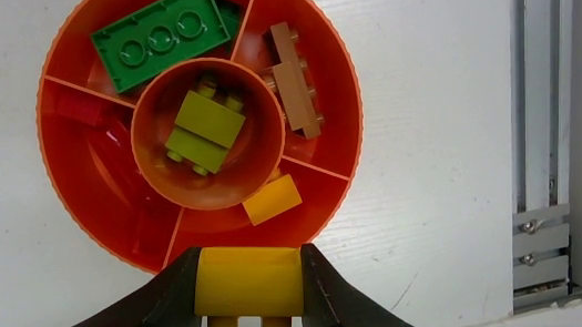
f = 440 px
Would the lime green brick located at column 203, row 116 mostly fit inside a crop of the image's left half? yes
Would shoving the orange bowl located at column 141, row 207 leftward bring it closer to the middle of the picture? no
